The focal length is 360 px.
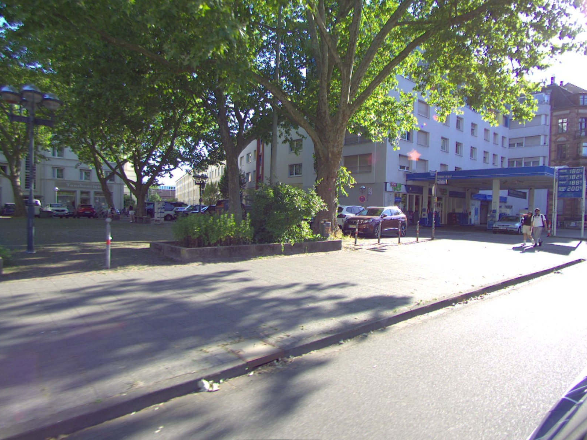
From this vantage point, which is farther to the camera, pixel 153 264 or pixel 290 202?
pixel 290 202

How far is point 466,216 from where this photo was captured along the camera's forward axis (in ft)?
138

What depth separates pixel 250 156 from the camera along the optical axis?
52.7m

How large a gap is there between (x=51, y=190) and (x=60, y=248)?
50191 mm

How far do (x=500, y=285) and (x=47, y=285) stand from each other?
873cm

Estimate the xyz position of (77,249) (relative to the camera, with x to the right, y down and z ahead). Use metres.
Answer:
(-5.54, 0.73, 9.18)

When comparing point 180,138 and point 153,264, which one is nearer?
point 153,264

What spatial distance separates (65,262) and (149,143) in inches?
1154

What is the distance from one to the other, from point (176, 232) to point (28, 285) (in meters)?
3.68

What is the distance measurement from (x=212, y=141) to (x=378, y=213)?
65.1ft

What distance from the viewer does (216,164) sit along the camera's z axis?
1340 inches

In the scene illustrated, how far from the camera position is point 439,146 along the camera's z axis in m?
39.1

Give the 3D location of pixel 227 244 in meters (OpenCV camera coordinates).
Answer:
(-1.73, 0.61, 9.46)

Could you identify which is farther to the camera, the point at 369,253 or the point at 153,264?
the point at 369,253

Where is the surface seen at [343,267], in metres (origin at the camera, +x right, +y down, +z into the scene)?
(1.19, 1.08, 8.67)

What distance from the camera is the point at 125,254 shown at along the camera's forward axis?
8.97 meters

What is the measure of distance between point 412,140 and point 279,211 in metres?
28.3

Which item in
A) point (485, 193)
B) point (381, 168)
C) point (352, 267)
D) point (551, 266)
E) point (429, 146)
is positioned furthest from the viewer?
point (485, 193)

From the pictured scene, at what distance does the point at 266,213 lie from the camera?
1128cm

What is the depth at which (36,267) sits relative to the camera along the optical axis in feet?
23.0

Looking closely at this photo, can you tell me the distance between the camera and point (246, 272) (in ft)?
24.7

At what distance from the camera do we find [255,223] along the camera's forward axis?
11391 mm

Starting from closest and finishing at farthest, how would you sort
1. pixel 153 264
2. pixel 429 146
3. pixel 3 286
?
1. pixel 3 286
2. pixel 153 264
3. pixel 429 146
